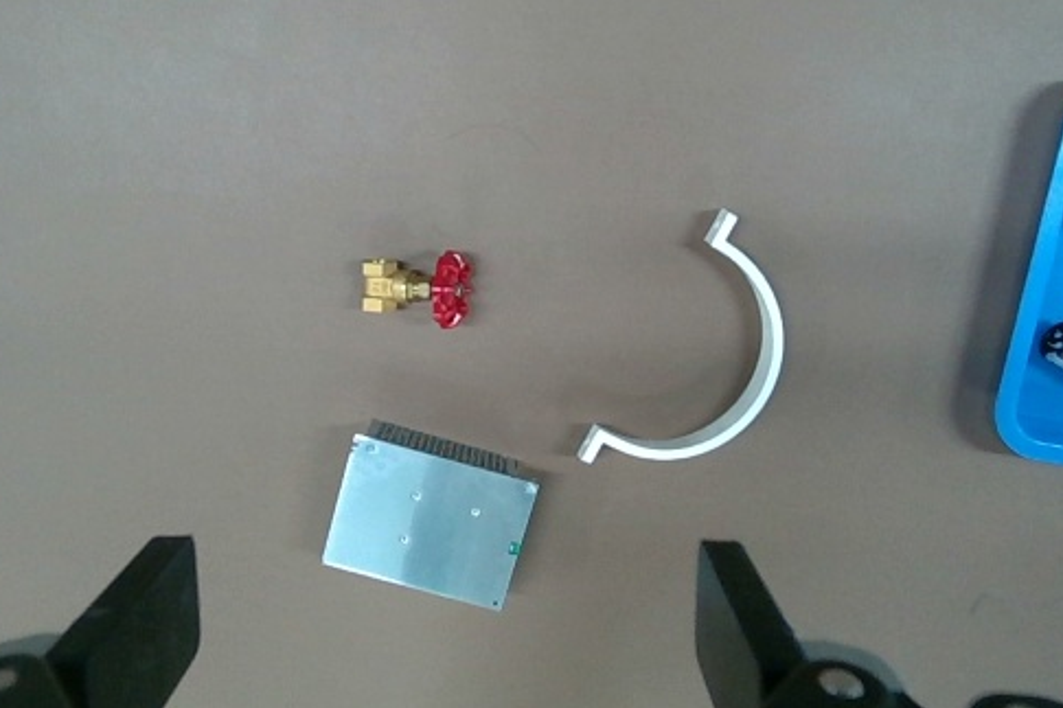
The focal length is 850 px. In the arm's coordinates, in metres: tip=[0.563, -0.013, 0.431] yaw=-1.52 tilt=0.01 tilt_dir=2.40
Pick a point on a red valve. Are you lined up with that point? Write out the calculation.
Red valve: pixel (452, 283)
Where the gripper would land: (491, 294)
Offset right in the picture: about -0.024 m
Offset up in the picture: about 0.013 m
Picture right, in the arm's axes = (cos(yaw), sin(yaw)) = (cos(-1.52), sin(-1.52)) = (0.051, -0.999)
Picture up, in the arm's axes = (-sin(yaw), cos(yaw)) = (0.999, 0.051)
Move = offset right * picture right + offset up * picture up = -0.024 * (0.051, -0.999) + 0.013 * (0.999, 0.051) = (0.012, 0.025) m
Target = tip + move = (0.563, -0.013) + (0.012, 0.025) = (0.575, 0.012) m
Length of the move = sqrt(0.012^2 + 0.025^2) = 0.028 m
Lined up (within 0.02 m)? 0.028 >= 0.02, so no
